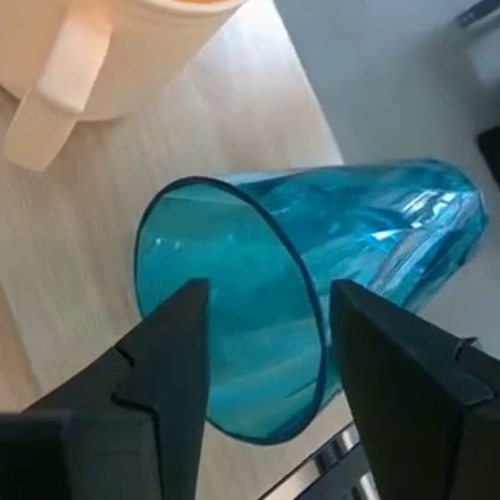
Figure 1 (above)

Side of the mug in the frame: left.
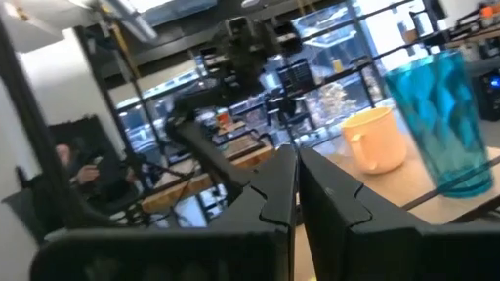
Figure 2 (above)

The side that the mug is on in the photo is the right.
